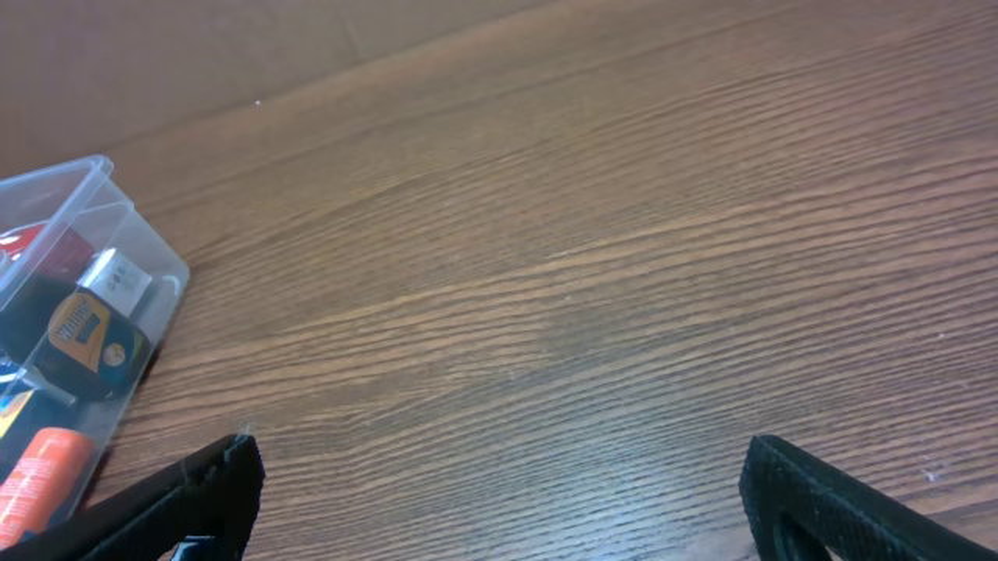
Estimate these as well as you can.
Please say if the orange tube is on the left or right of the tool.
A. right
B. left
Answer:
B.
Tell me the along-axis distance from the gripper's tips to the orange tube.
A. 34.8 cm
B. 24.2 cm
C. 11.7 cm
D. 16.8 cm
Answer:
C.
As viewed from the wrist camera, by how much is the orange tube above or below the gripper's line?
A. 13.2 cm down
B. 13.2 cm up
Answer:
A.
